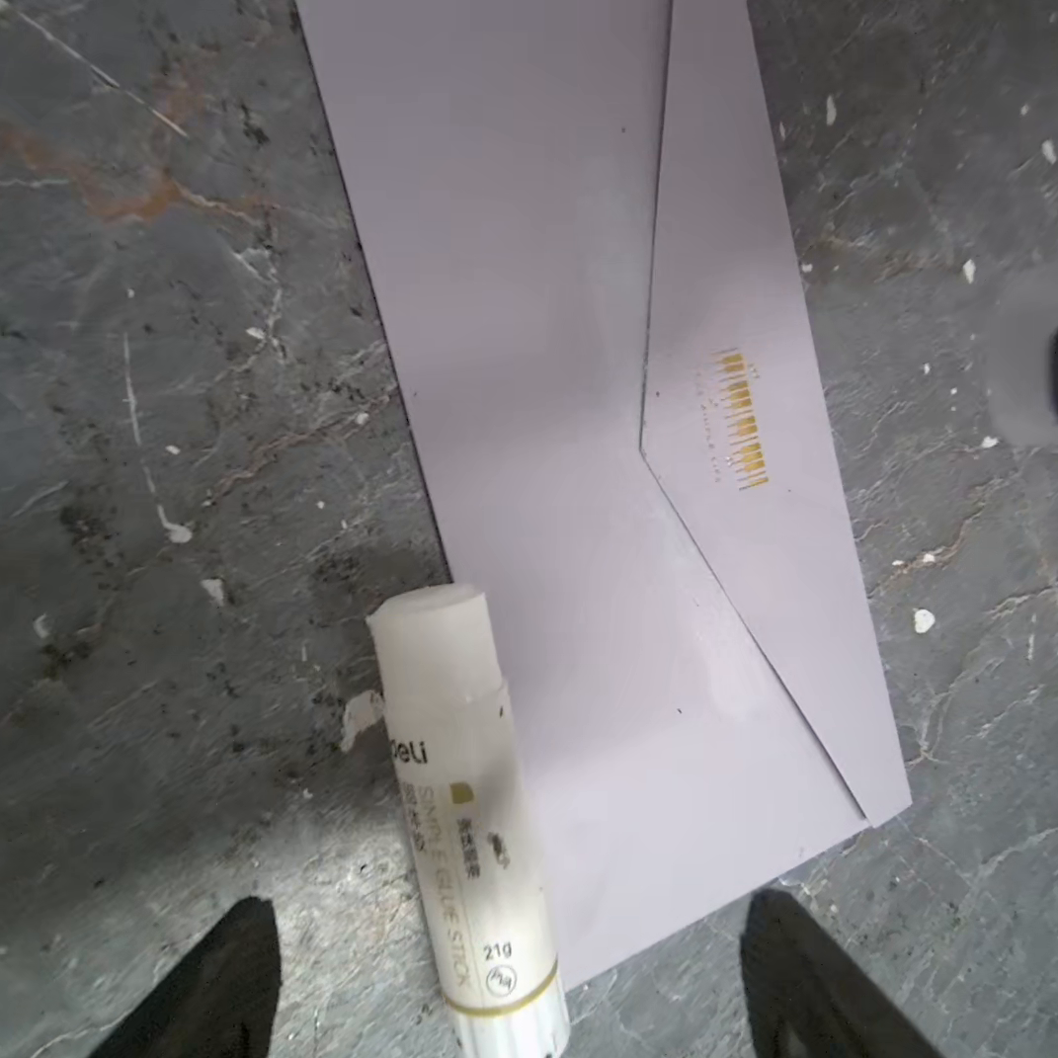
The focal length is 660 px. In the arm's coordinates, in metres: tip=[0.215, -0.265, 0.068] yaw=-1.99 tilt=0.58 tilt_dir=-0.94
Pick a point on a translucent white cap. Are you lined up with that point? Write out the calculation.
Translucent white cap: pixel (431, 627)
Spot straight below the gripper: (451, 853)
Error right in the image ≈ -0.005 m
Error up in the image ≈ 0.041 m
Image right, in the arm's axes = (cos(yaw), sin(yaw)) = (cos(-1.99), sin(-1.99)) = (-0.407, -0.913)
Image up, in the arm's axes = (-sin(yaw), cos(yaw)) = (0.913, -0.407)
Move = error right · image right + error up · image up = -0.005 · (-0.407, -0.913) + 0.041 · (0.913, -0.407) = (0.039, -0.012) m
Target = tip + move = (0.215, -0.265) + (0.039, -0.012) = (0.254, -0.277) m
Length of the move = √(0.039² + (-0.012)²) = 0.041 m
Lined up (within 0.02 m)? 0.041 ≥ 0.02, so no
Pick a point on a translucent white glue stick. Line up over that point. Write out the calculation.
Translucent white glue stick: pixel (445, 689)
Spot straight below the gripper: (451, 853)
Error right in the image ≈ -0.002 m
Error up in the image ≈ 0.030 m
Image right, in the arm's axes = (cos(yaw), sin(yaw)) = (cos(-1.99), sin(-1.99)) = (-0.407, -0.913)
Image up, in the arm's axes = (-sin(yaw), cos(yaw)) = (0.913, -0.407)
Move = error right · image right + error up · image up = -0.002 · (-0.407, -0.913) + 0.030 · (0.913, -0.407) = (0.028, -0.010) m
Target = tip + move = (0.215, -0.265) + (0.028, -0.010) = (0.243, -0.275) m
Length of the move = √(0.028² + (-0.010)²) = 0.030 m
Lined up before moving (within 0.02 m)? 0.030 ≥ 0.02, so no
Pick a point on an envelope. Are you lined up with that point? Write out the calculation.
Envelope: pixel (556, 154)
Spot straight below the gripper: (451, 853)
Error right in the image ≈ 0.027 m
Error up in the image ≈ 0.140 m
Image right, in the arm's axes = (cos(yaw), sin(yaw)) = (cos(-1.99), sin(-1.99)) = (-0.407, -0.913)
Image up, in the arm's axes = (-sin(yaw), cos(yaw)) = (0.913, -0.407)
Move = error right · image right + error up · image up = 0.027 · (-0.407, -0.913) + 0.140 · (0.913, -0.407) = (0.117, -0.082) m
Target = tip + move = (0.215, -0.265) + (0.117, -0.082) = (0.332, -0.347) m
Length of the move = √(0.117² + (-0.082)²) = 0.143 m
Lined up (within 0.02 m)? 0.143 ≥ 0.02, so no
